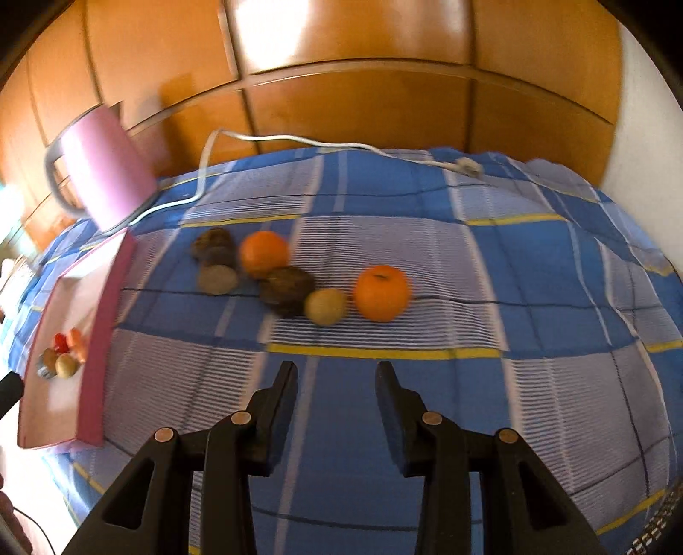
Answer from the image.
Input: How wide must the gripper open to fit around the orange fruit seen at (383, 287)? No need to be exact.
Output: Roughly 37 mm.
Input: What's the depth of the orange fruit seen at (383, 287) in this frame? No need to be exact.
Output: Roughly 164 mm.
